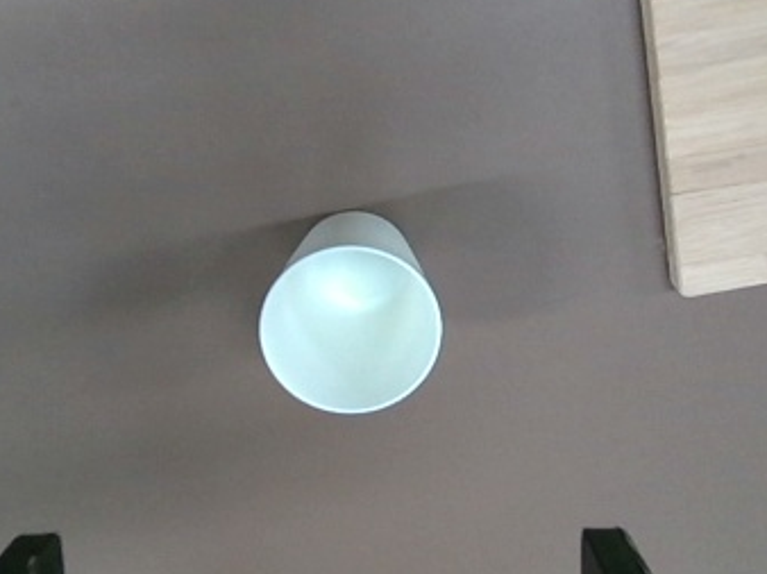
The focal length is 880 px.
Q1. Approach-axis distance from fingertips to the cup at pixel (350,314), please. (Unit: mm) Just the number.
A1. 282

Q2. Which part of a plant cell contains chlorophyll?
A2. The chloroplasts

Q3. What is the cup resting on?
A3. The cup is on a plain grey-brown surface.

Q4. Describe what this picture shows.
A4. A view from above shows a pale, empty cup on a grey-brown surface, with part of a light wooden board at the upper right and two dark gripper tips at the bottom edge.

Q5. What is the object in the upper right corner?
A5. It is part of a light-coloured wooden board.

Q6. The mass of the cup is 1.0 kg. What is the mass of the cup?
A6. 1.0 kg

